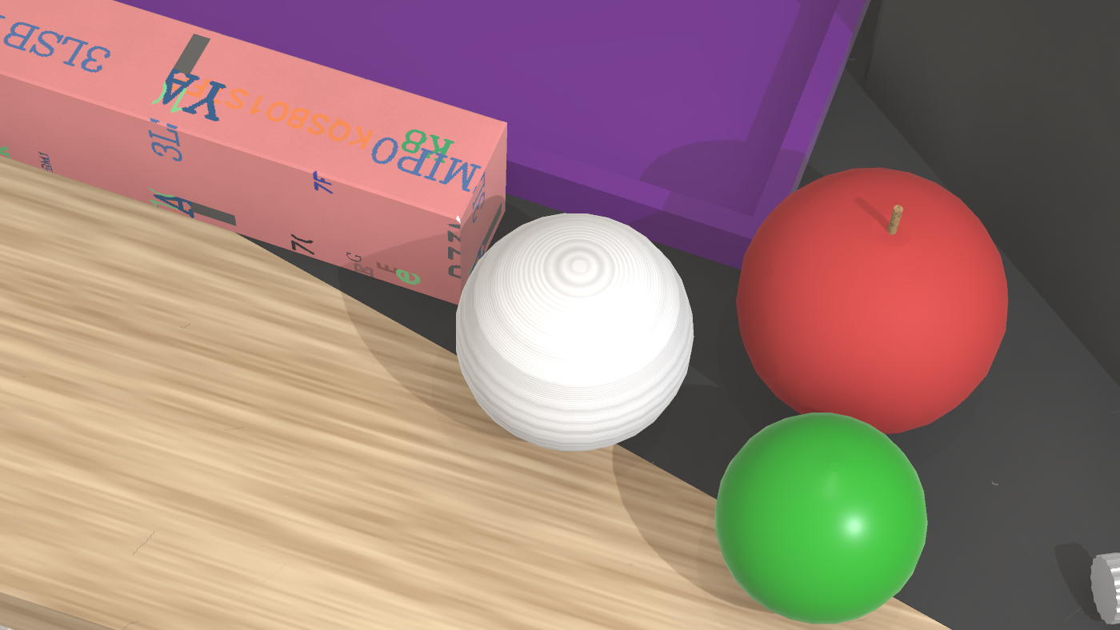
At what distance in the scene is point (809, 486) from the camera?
544 millimetres

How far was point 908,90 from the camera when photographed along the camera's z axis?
66.1cm

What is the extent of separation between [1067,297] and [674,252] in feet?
0.390

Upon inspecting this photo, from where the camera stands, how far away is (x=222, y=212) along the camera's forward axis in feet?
2.099

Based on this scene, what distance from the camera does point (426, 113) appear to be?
0.617 metres

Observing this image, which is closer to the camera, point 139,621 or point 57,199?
point 139,621

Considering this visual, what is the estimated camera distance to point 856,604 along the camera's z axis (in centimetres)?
55.2

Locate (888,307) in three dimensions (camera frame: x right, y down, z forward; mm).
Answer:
(87, -2, 563)

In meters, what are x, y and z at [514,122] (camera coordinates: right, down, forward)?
(-0.014, -0.061, 0.670)

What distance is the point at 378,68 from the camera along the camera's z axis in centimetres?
68.0

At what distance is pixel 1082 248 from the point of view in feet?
2.013

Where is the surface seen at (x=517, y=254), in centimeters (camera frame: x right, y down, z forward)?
(-1.2, -1.6, 57.2)

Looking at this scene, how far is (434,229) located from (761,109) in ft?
0.425

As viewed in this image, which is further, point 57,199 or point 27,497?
point 57,199

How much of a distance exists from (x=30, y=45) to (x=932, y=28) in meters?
0.268

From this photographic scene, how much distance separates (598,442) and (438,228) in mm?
79

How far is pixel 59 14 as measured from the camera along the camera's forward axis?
0.632m

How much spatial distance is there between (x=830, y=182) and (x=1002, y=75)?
66mm

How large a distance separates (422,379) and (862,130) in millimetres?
167

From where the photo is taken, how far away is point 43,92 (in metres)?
0.620
